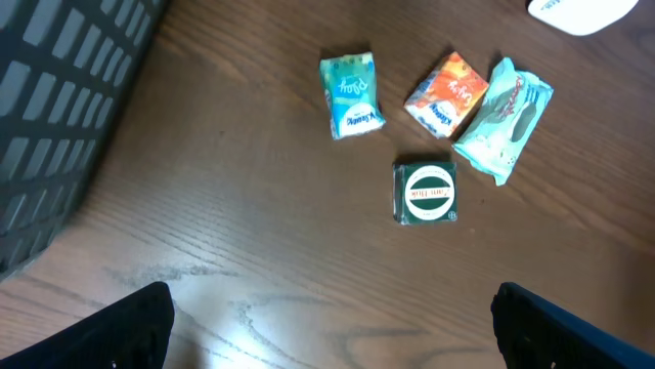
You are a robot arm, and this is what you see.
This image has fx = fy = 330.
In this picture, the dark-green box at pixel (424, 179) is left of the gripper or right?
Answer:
In this image, the dark-green box at pixel (424, 179) sits on the gripper's right.
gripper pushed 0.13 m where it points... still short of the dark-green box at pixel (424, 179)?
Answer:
Yes
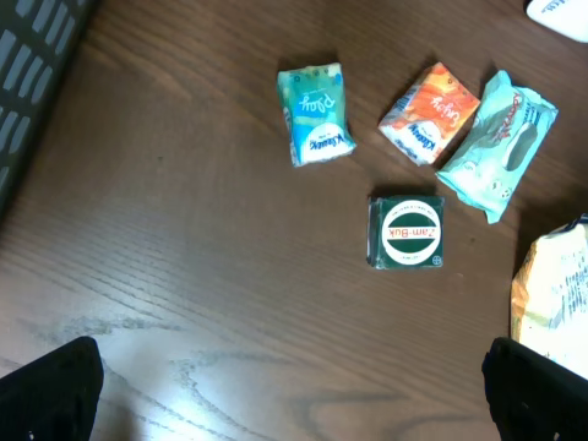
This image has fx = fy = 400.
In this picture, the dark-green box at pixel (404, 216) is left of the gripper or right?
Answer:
In this image, the dark-green box at pixel (404, 216) sits on the gripper's right.
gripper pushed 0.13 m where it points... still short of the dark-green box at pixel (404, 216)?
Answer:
Yes
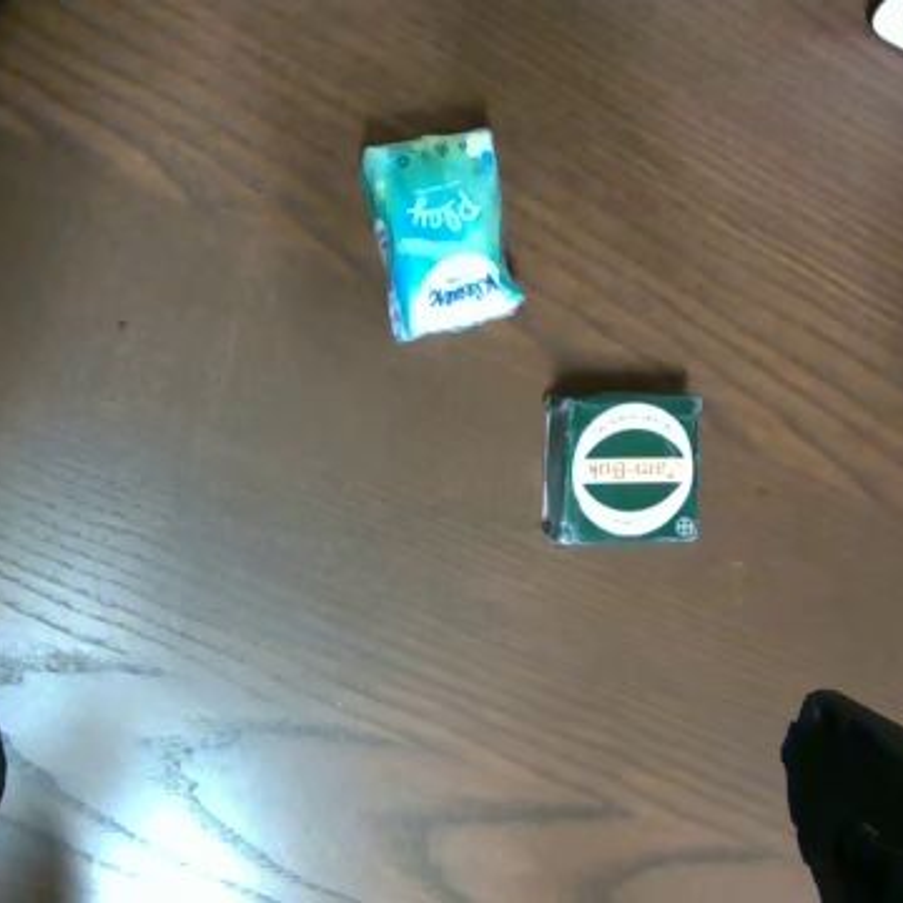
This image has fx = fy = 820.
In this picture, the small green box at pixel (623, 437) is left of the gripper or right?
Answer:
In this image, the small green box at pixel (623, 437) sits on the gripper's right.
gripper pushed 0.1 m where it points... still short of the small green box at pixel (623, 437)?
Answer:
Yes
